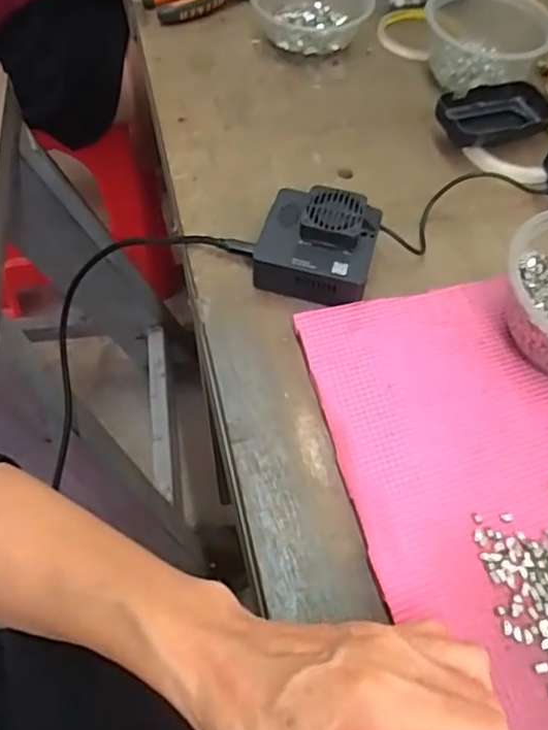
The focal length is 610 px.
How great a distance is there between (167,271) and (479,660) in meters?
1.01

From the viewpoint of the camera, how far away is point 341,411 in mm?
373

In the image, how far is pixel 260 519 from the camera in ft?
1.15

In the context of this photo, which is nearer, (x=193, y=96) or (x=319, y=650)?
(x=319, y=650)

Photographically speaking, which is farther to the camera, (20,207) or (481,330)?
(20,207)

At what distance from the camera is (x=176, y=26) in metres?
0.57

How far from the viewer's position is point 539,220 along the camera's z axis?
374mm

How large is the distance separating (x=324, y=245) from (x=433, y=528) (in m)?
0.19

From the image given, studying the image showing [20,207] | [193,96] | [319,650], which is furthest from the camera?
[20,207]

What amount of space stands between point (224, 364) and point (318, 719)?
214mm

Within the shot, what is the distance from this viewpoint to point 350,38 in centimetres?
54.8

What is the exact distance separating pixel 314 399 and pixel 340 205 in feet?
0.43

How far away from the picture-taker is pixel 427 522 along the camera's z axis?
340 millimetres

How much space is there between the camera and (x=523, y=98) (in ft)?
1.70

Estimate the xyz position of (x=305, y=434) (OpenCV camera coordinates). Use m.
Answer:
(0.020, 0.041, 0.376)

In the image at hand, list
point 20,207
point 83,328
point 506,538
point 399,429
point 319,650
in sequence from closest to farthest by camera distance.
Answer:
1. point 319,650
2. point 506,538
3. point 399,429
4. point 20,207
5. point 83,328

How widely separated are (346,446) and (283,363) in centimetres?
7.0

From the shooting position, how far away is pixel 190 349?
113.0cm

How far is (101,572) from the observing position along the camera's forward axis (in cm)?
28.8

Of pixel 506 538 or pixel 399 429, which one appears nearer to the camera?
pixel 506 538

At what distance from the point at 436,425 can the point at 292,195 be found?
0.19 metres

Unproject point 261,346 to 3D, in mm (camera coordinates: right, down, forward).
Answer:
(-8, -12, 405)

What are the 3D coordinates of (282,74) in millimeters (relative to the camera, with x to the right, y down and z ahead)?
(7, -267, 544)
